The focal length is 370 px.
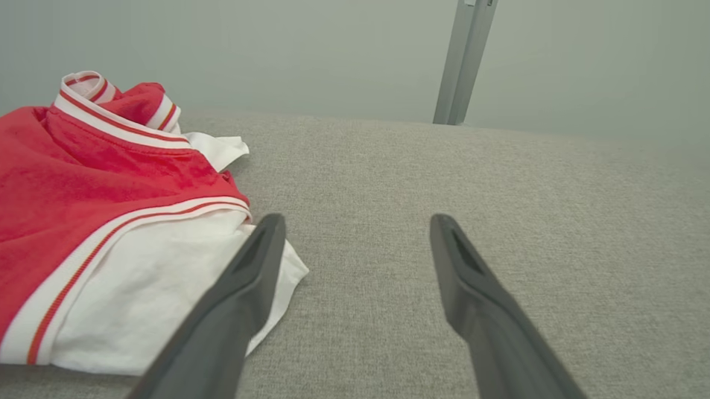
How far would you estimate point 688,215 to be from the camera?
1.010 ft

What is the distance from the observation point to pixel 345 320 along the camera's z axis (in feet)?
0.652

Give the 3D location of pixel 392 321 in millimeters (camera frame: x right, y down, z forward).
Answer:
(21, 67, 201)

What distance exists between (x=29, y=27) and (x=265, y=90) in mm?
442

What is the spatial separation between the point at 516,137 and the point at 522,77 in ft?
1.195

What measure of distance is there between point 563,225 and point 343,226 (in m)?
0.168

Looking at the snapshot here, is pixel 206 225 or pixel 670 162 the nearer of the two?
pixel 206 225

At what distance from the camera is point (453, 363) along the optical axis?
185mm

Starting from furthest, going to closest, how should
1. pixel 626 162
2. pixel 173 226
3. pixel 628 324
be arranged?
1. pixel 626 162
2. pixel 628 324
3. pixel 173 226

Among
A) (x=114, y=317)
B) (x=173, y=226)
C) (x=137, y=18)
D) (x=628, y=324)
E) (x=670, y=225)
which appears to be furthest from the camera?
(x=137, y=18)

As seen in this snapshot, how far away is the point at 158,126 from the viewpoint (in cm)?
27.6

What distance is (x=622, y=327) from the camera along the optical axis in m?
0.208

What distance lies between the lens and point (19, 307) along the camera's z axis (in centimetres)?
14.2

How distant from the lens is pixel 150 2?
620 millimetres

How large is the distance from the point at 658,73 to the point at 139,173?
915 millimetres

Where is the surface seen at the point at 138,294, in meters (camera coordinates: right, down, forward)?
(-0.094, 0.041, 0.153)

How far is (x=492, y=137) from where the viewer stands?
422mm

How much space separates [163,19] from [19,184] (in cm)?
57.5

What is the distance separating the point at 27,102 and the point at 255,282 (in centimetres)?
93.7

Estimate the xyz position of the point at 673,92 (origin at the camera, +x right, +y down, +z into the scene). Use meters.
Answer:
(0.651, -0.219, 0.739)

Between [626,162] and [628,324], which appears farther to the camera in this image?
[626,162]

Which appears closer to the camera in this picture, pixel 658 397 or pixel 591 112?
pixel 658 397

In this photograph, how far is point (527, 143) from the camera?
0.413 metres
